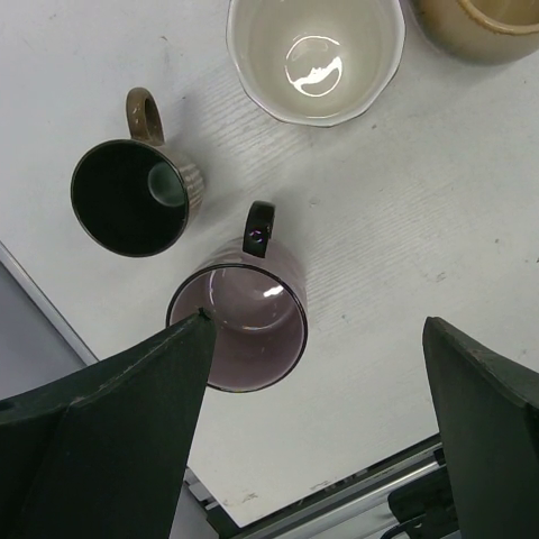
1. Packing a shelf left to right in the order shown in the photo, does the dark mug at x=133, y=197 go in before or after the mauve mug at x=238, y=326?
before
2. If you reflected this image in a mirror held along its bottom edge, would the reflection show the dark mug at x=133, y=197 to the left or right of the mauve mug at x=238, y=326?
left
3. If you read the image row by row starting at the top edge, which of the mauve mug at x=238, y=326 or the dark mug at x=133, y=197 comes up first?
the dark mug
